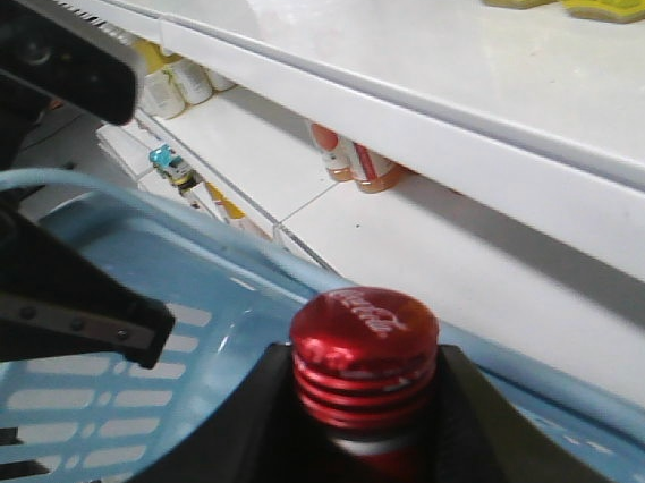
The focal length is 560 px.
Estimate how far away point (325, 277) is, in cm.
20.8
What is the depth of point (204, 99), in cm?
108.6
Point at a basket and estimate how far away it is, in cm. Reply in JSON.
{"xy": [86, 420], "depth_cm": 32.0}
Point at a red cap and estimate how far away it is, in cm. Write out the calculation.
Location: (364, 340)
Edges: (294, 358), (434, 358)
Apparent size = 434 − 294 = 140 px
Actual size ≈ 2.5 cm
Distance from the camera = focal length × actual size / apparent size = 560 × 2.5 / 140 = 10.0 cm
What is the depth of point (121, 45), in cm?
20.4
